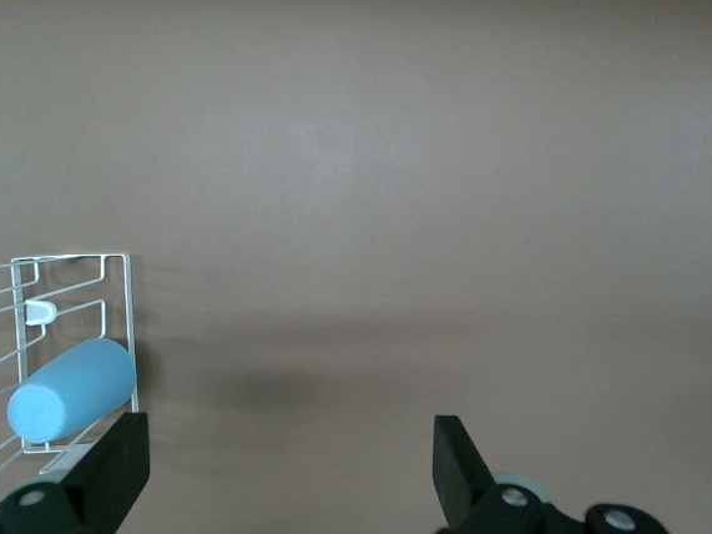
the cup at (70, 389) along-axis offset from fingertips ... 0.254 m.
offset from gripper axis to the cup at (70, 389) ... 0.216 m left and 0.093 m down.
